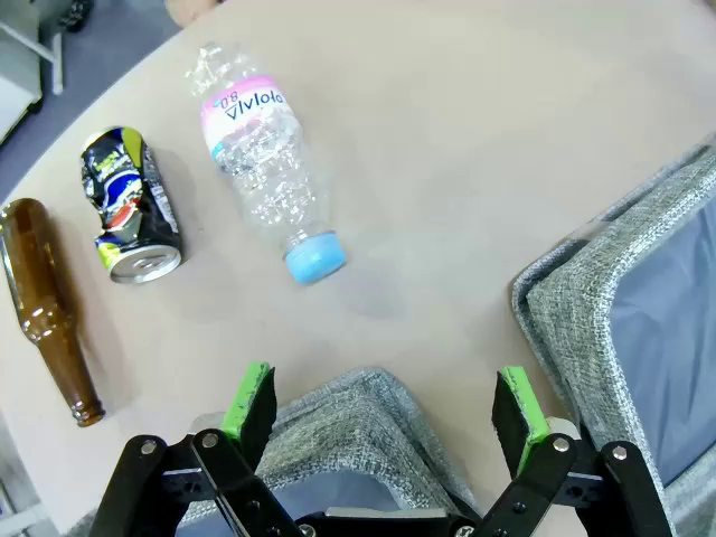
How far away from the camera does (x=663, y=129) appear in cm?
22.2

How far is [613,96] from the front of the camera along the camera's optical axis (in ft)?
0.751

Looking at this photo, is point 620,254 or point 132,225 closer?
point 620,254

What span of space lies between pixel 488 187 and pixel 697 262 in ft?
0.525

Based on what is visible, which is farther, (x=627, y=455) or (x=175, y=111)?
(x=175, y=111)

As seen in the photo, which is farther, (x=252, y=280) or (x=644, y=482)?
(x=252, y=280)

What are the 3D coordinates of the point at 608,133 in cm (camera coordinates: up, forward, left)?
(9.6, 22.8, -17.0)

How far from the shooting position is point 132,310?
26.4cm

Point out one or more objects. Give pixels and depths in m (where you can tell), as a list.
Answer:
- tan table (482, 134): 0.240 m
- brown glass bottle (45, 308)
- dented dark blue-black drink can (130, 208): 0.227 m
- blue cap (316, 258): 0.221 m

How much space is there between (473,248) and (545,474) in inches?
6.58

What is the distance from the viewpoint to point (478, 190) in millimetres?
238

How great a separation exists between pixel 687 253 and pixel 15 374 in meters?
0.569

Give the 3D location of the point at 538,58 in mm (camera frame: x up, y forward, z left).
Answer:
(152, 239, -128)

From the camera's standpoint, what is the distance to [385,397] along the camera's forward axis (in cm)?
22.6

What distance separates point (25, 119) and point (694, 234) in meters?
2.316

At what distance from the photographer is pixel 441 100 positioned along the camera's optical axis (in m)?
0.245

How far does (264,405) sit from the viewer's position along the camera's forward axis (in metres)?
0.129

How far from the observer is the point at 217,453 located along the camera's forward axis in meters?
0.093
